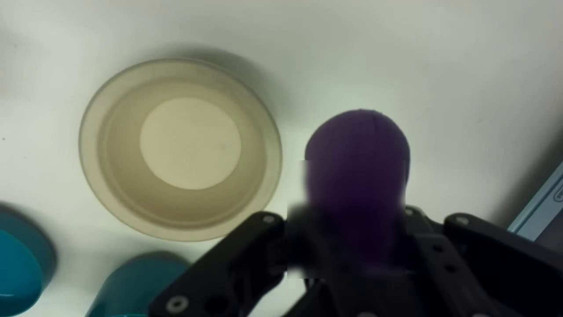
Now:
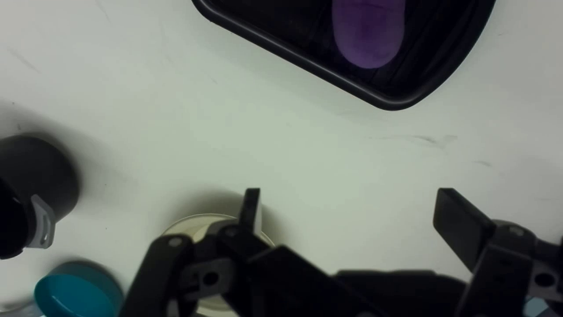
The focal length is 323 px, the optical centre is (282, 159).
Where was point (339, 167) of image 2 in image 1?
out of view
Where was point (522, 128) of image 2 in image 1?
out of view
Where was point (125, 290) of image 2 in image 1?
[61, 240]
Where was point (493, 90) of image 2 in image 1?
out of view
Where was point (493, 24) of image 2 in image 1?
out of view
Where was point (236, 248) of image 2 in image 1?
on the gripper
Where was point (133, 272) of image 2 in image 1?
[68, 208]
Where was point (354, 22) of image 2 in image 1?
out of view
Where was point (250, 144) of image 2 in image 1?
out of view
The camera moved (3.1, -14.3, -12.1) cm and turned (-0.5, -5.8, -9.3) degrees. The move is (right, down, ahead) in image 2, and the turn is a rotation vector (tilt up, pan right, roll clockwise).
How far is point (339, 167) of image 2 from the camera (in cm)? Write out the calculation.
Match in image 1: out of view, so can't triangulate
Estimated depth ≈ 36.4 cm
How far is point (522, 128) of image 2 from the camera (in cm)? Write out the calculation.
Match in image 1: out of view, so can't triangulate
Estimated depth ≈ 33.1 cm
